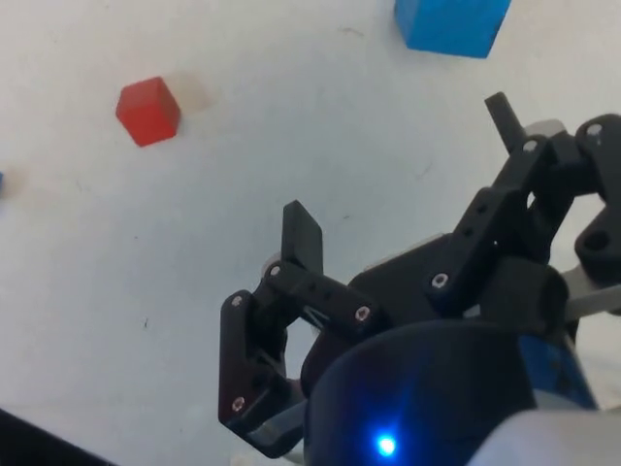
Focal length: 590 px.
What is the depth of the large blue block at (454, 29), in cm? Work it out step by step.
Actual span ≈ 5.5 cm
Edge pixels: (399, 29), (499, 29)
Apparent span = 499 − 399 = 100 px
Depth = focal length × actual span / apparent span = 590 × 5.5 / 100 = 32.5 cm
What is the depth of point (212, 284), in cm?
53.5
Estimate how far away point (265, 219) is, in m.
0.483
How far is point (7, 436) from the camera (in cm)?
67.4
